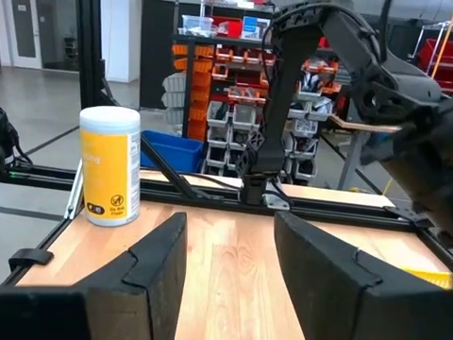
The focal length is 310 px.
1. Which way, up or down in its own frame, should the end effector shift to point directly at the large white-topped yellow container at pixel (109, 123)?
down
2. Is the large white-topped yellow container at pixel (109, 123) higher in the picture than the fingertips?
yes
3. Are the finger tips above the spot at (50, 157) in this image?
no
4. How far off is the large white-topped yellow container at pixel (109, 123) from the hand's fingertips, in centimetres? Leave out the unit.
44.8
